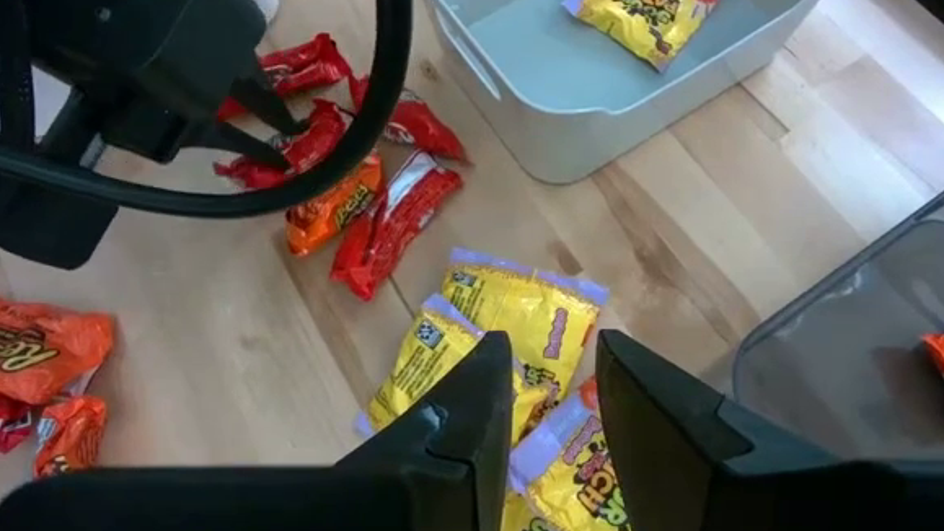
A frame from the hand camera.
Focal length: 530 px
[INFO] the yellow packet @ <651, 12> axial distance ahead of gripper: 249 mm
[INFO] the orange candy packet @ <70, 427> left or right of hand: left
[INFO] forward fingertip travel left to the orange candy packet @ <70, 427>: 98 mm
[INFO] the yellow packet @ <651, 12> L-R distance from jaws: right by 68 mm
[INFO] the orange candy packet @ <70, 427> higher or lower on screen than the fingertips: lower
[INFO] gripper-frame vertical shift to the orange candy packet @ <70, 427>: down by 93 mm
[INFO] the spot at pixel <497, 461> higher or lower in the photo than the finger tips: lower
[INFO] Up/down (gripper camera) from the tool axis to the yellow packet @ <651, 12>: up
